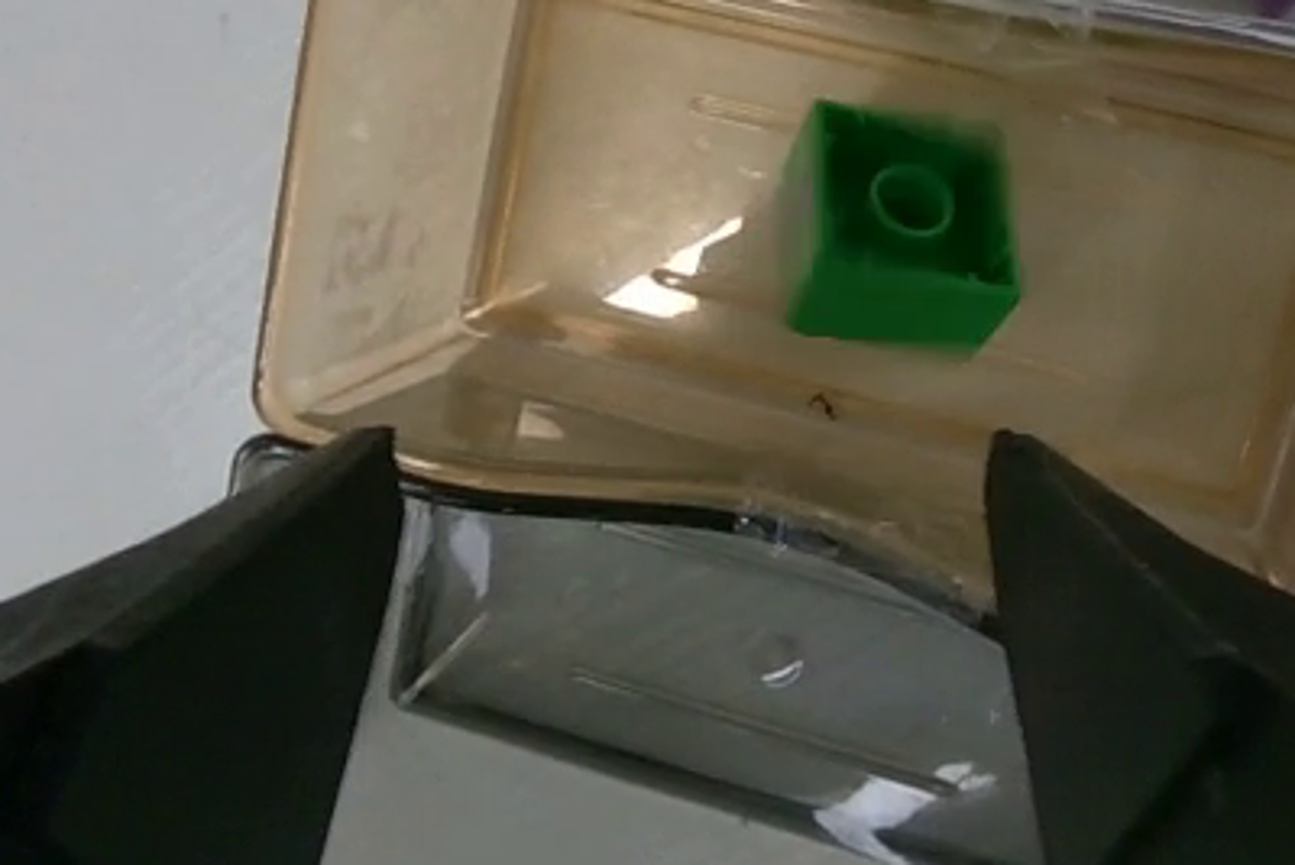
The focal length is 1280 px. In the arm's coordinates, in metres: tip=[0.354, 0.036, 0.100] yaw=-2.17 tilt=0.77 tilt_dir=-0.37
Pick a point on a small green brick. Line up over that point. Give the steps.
Small green brick: at (898, 254)
Where the gripper would land: (813, 350)
Error right in the picture ≈ 0.019 m
Error up in the picture ≈ 0.020 m
Picture right, in the arm's axes = (cos(yaw), sin(yaw)) = (cos(-2.17), sin(-2.17)) = (-0.564, -0.826)
Picture up, in the arm's axes = (-sin(yaw), cos(yaw)) = (0.826, -0.564)
Move = error right · picture right + error up · picture up = 0.019 · (-0.564, -0.826) + 0.020 · (0.826, -0.564) = (0.006, -0.027) m
New position = tip + move = (0.354, 0.036) + (0.006, -0.027) = (0.360, 0.009) m
Distance to move = √(0.006² + (-0.027)²) = 0.028 m
Lined up before the move (within 0.02 m)? 0.028 ≥ 0.02, so no
